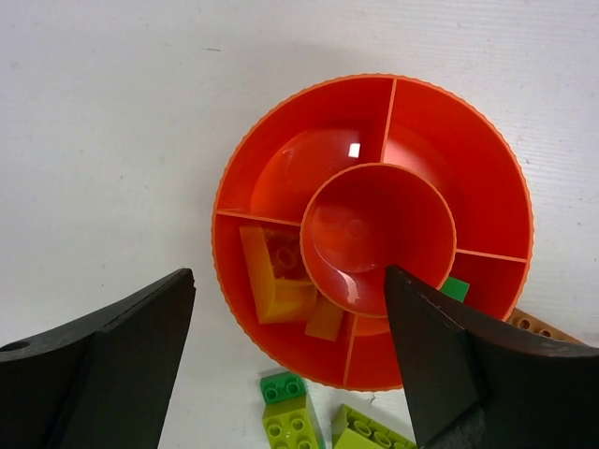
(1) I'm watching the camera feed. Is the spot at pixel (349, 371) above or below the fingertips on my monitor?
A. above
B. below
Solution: B.
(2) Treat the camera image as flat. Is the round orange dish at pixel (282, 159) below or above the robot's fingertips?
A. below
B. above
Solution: B.
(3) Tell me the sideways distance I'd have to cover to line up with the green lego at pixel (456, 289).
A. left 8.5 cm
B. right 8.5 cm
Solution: B.
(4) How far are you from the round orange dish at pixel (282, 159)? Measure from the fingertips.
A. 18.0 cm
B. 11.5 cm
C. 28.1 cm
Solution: B.
